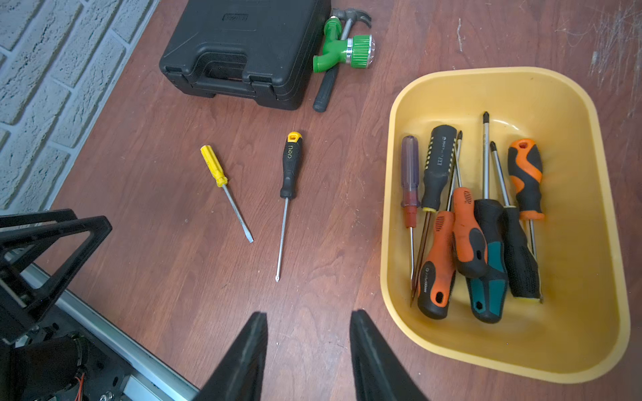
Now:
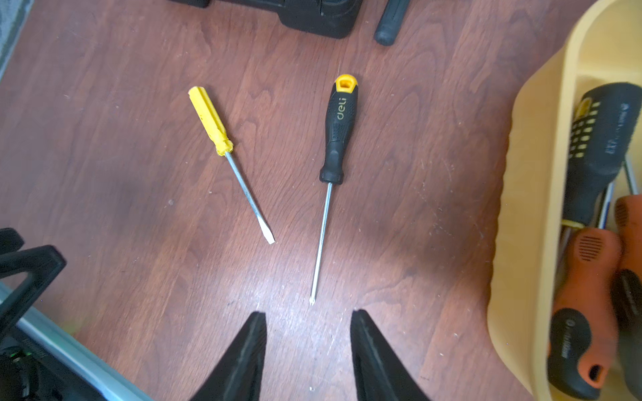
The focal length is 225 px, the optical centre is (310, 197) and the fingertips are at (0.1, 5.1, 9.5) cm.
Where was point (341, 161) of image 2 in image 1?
[294, 183]
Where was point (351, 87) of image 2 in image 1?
[296, 138]
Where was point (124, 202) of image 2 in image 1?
[155, 223]
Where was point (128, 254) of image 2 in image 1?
[156, 259]
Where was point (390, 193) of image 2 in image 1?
[326, 202]
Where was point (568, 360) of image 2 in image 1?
[426, 293]
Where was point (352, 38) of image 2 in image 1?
[301, 109]
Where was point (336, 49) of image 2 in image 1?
[292, 116]
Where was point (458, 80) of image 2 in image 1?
[364, 129]
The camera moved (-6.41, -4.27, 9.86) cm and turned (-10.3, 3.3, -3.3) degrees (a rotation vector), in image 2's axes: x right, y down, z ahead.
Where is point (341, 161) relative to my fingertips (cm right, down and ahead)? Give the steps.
Same point in image 1: (294, 183)
Lens distortion: small
Corrected for the turn = (294, 183) rotated by (10.3, -3.3, 3.3) degrees = (282, 140)
Parallax in x = 282 - 341 = -59 px
Pixels from centre = 282 - 310 = -28 px
Depth = (focal length * move right - pixels from centre * move ahead) / parallax = (225 * (-6.41) - (-28) * 9.86) / (-59) = (-1442.25 - (-276.08)) / (-59) = -1166.17 / (-59) = 19.8 cm
Right of the camera ~ 2.7 cm
Down from the camera ~ -3.0 cm
Offset = (right, down, depth) - fingertips = (2.7, -3.0, 19.8) - (0.1, 5.1, 9.5) = (2.6, -8.1, 10.3) cm
Between the fingers? no
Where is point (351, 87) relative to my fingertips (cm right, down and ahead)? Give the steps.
Same point in image 1: (296, 138)
Lens distortion: small
Corrected for the turn = (296, 138) rotated by (10.3, -3.3, 3.3) degrees = (286, 91)
Parallax in x = 286 - 351 = -65 px
Pixels from centre = 286 - 310 = -24 px
Depth = (focal length * move right - pixels from centre * move ahead) / parallax = (225 * (-6.41) - (-24) * 9.86) / (-65) = (-1442.25 - (-236.64)) / (-65) = -1205.61 / (-65) = 18.5 cm
Right of the camera ~ 3.4 cm
Down from the camera ~ -8.5 cm
Offset = (right, down, depth) - fingertips = (3.4, -8.5, 18.5) - (0.1, 5.1, 9.5) = (3.3, -13.6, 9.0) cm
Between the fingers? no
